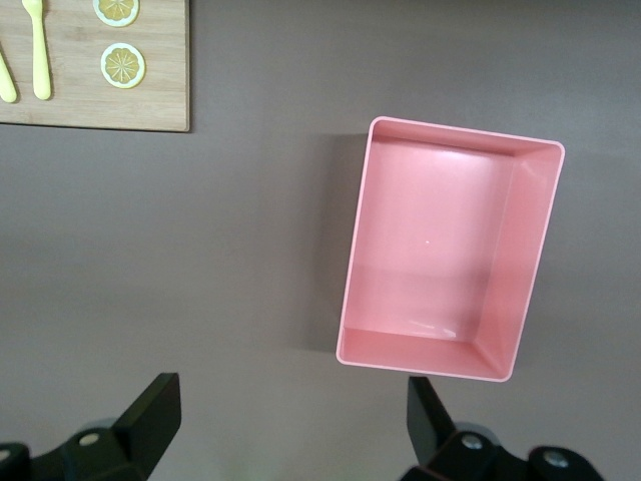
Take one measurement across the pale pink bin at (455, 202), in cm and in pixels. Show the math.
Physical size: about 24.8 cm
Edges: (354, 238), (537, 266)
Size in pixels = sqrt((537 - 354)^2 + (266 - 238)^2) = 185 px
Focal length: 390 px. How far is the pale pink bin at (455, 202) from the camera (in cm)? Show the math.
Distance = focal length * physical size / size in pixels = 390 * 24.8 / 185 = 52.3 cm
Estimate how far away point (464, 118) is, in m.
0.556
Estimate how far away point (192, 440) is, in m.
0.649
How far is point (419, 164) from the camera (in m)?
0.566
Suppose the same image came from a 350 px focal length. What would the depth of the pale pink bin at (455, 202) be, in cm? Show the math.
Distance = focal length * physical size / size in pixels = 350 * 24.8 / 185 = 46.9 cm
